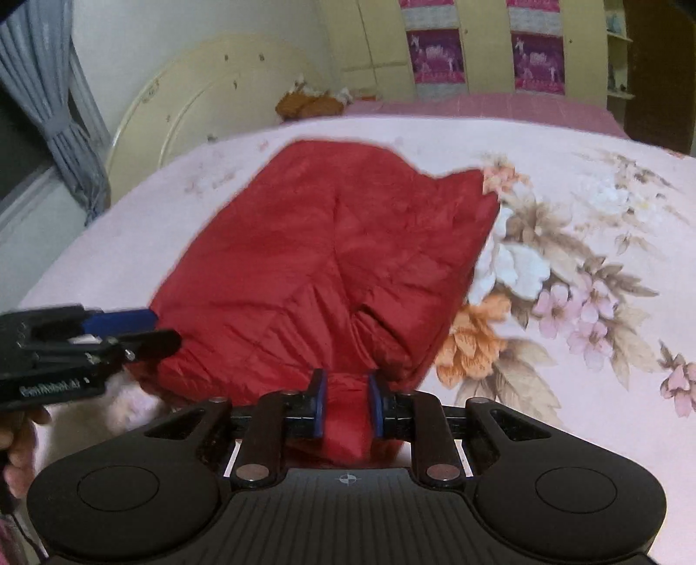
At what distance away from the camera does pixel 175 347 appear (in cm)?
16.4

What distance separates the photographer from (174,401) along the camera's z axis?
205 millimetres

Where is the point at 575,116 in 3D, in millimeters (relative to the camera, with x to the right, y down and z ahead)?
(1133, -927, 1134)

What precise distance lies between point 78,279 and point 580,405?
2.161 feet

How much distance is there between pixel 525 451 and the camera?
65 millimetres

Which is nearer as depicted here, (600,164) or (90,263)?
(600,164)

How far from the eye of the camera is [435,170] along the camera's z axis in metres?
0.385

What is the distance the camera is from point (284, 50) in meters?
1.471

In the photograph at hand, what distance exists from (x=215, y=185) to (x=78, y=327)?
0.396 meters

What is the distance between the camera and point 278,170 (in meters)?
0.293

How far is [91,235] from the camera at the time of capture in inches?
21.03

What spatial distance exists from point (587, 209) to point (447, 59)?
2229mm

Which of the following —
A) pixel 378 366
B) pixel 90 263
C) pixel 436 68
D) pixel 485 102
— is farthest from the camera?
pixel 436 68

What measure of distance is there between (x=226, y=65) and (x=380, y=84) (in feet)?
4.398

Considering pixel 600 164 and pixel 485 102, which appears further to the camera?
pixel 485 102

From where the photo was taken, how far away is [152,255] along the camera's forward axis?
38.3 cm

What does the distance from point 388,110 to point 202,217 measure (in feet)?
5.266

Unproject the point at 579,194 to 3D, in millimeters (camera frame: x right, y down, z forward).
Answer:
(268, -125, 295)

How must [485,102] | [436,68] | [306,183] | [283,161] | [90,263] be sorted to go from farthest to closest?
1. [436,68]
2. [485,102]
3. [90,263]
4. [283,161]
5. [306,183]

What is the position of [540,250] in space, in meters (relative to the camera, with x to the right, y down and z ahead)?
(0.167, -0.045, 0.247)

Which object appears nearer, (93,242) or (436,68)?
(93,242)

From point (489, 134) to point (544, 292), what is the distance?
357 mm

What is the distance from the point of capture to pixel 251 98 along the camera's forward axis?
136.8 cm
